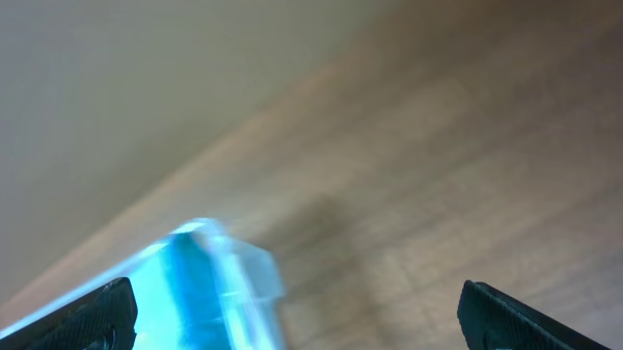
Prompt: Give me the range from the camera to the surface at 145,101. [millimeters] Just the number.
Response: 427

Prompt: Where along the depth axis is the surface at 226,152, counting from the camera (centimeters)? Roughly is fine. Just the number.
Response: 54

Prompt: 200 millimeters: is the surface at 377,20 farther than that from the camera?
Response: yes

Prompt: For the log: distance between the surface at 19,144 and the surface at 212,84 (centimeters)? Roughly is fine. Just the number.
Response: 24

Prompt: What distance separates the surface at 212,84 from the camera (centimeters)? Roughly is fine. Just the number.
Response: 45

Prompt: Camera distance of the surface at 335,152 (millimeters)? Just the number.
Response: 462

